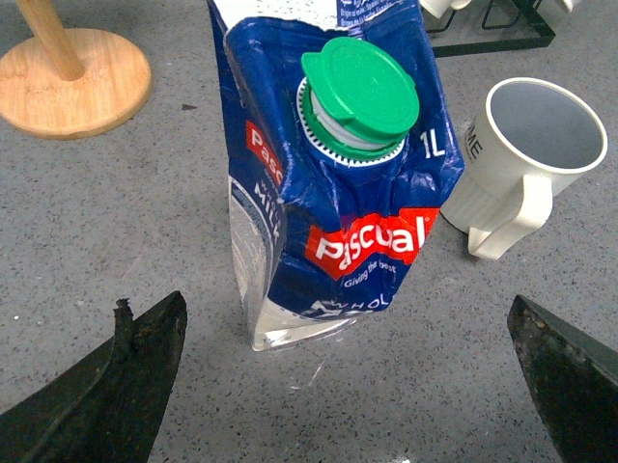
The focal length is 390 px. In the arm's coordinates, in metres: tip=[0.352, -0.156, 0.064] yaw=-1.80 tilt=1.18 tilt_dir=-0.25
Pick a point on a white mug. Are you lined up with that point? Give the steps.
White mug: pixel (535, 137)
Spot straight below the gripper: (303, 431)
Offset right in the image ≈ 0.169 m
Offset up in the image ≈ 0.192 m
Image right, in the arm's axes = (cos(yaw), sin(yaw)) = (cos(-1.80), sin(-1.80)) = (-0.227, -0.974)
Image up, in the arm's axes = (-sin(yaw), cos(yaw)) = (0.974, -0.227)
Move = offset right × image right + offset up × image up = 0.169 × (-0.227, -0.974) + 0.192 × (0.974, -0.227) = (0.149, -0.208) m
Target = tip + move = (0.352, -0.156) + (0.149, -0.208) = (0.501, -0.364) m
Distance to move = √(0.149² + (-0.208)²) = 0.256 m
Lined up (within 0.02 m)? 0.256 ≥ 0.02, so no
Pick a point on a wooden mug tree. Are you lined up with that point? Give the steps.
Wooden mug tree: pixel (71, 82)
Spot straight below the gripper: (303, 431)
Offset right in the image ≈ -0.209 m
Offset up in the image ≈ 0.257 m
Image right, in the arm's axes = (cos(yaw), sin(yaw)) = (cos(-1.80), sin(-1.80)) = (-0.227, -0.974)
Image up, in the arm's axes = (-sin(yaw), cos(yaw)) = (0.974, -0.227)
Move = offset right × image right + offset up × image up = -0.209 × (-0.227, -0.974) + 0.257 × (0.974, -0.227) = (0.298, 0.145) m
Target = tip + move = (0.352, -0.156) + (0.298, 0.145) = (0.650, -0.011) m
Distance to move = √(0.298² + 0.145²) = 0.331 m
Lined up (within 0.02 m)? 0.331 ≥ 0.02, so no
